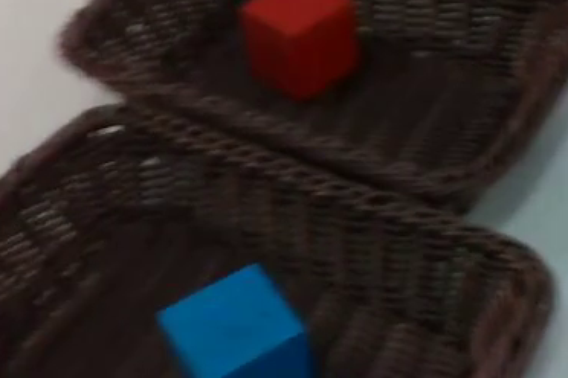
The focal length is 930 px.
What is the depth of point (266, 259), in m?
0.505
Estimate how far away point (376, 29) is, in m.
0.634
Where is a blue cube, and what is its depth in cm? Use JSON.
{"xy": [237, 337], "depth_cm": 40.8}
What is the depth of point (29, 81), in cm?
64.3
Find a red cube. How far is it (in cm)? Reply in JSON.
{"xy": [298, 25], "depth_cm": 55.6}
